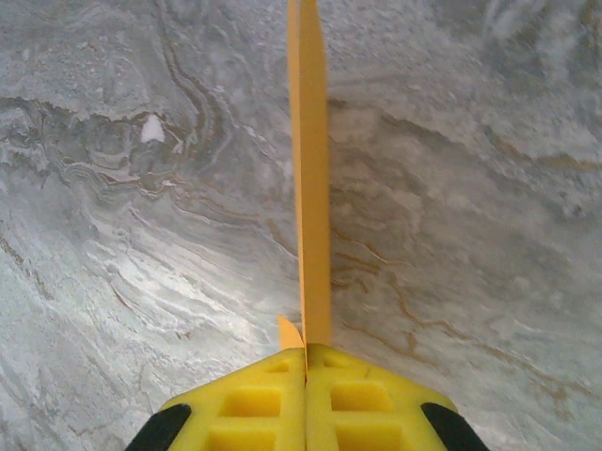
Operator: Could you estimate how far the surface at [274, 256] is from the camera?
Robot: The surface at [274, 256] sits about 18.5 cm away.
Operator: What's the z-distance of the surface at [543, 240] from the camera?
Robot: I'd say 12.9 cm.
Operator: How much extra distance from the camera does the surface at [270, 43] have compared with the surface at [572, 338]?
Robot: by 6.2 cm
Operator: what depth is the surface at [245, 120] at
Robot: 19.4 cm.
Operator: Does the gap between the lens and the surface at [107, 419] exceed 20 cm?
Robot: yes
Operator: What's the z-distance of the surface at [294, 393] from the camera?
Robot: The camera is 6.7 cm from the surface at [294, 393].
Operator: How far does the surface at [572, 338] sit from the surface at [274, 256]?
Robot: I'd say 12.5 cm.
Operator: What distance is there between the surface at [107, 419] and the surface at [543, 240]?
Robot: I get 28.2 cm.
